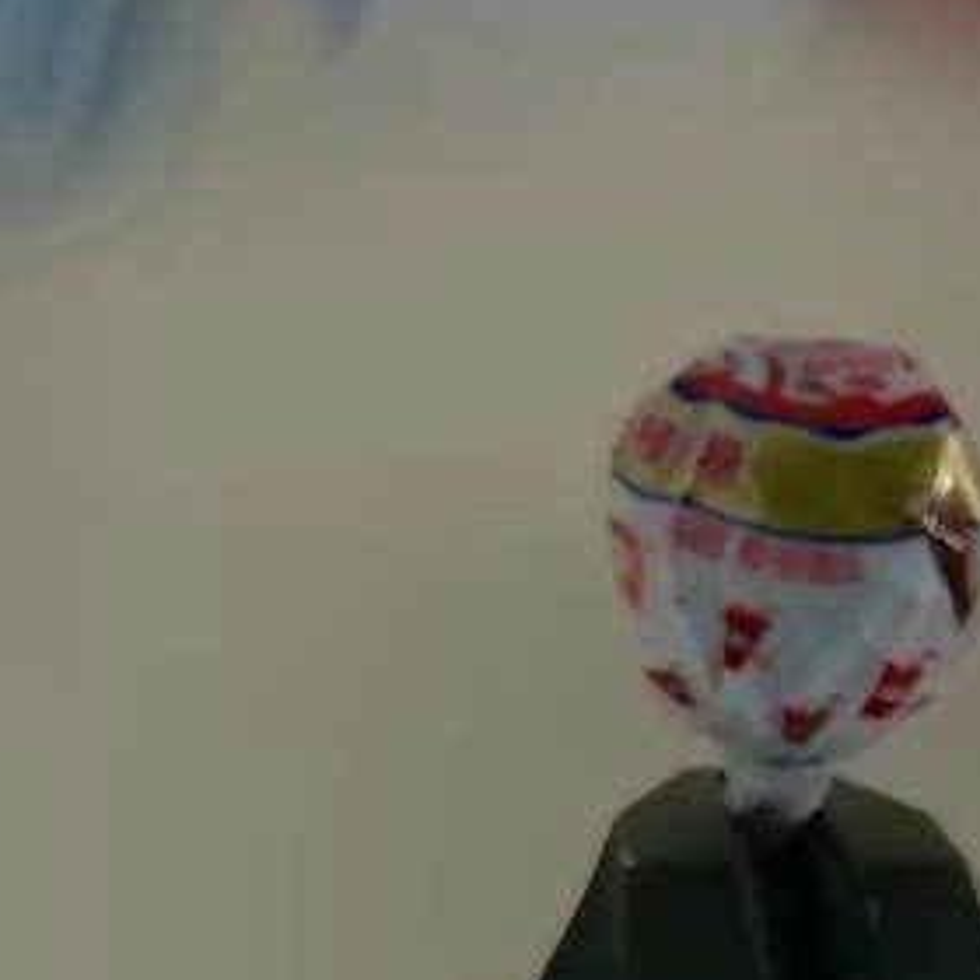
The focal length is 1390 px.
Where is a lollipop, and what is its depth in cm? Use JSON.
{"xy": [799, 572], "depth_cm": 8.3}
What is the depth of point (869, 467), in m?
0.08
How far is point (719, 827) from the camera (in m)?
0.08
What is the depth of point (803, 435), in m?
0.09
